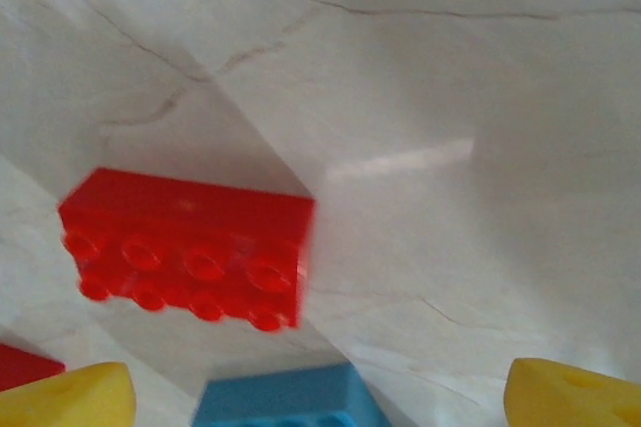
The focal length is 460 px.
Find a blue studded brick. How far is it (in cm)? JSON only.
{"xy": [293, 420], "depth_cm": 15.4}
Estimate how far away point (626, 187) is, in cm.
10.6
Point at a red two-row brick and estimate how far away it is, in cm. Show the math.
Pixel: (187, 245)
Endpoints: (63, 233), (304, 267)
Size in the image = sqrt((304 - 63)**2 + (267 - 233)**2) = 243 px
Real size ~ 6.1 cm
Distance = focal length * real size / size in the image = 460 * 6.1 / 243 = 11.5 cm
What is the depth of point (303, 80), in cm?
10.4
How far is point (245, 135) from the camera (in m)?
0.12
